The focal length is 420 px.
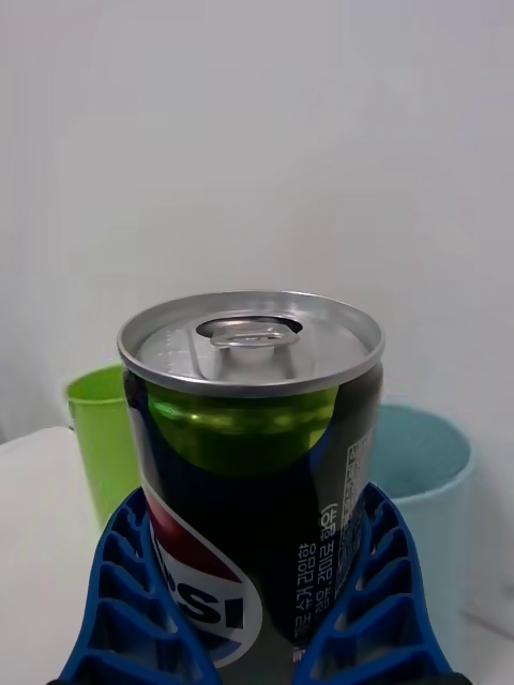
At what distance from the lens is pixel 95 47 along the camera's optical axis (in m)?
0.562

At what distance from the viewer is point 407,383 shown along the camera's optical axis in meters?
0.397

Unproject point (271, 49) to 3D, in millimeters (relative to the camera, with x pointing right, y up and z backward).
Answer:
(18, 284, -399)

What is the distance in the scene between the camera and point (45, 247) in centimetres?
80.8

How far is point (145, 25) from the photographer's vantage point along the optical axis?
0.496 meters

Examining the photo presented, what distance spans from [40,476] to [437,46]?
85.6 centimetres

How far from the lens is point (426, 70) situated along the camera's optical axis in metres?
0.320

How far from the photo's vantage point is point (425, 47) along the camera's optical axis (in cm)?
31.7

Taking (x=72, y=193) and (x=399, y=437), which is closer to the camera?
(x=399, y=437)

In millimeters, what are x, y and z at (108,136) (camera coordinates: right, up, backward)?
(-205, 298, -594)

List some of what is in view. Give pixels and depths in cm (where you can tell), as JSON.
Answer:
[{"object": "can", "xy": [256, 472]}, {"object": "light blue bin", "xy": [429, 504], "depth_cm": 25.8}]

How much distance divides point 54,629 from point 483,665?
43.0 cm

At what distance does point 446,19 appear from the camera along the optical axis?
305 mm

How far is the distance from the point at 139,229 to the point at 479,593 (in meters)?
0.591

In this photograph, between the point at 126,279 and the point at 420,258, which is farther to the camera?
the point at 126,279

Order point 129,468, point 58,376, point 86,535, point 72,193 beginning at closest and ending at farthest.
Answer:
point 129,468 → point 86,535 → point 72,193 → point 58,376

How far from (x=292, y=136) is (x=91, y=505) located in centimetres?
61.3

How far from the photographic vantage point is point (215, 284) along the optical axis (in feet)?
1.735
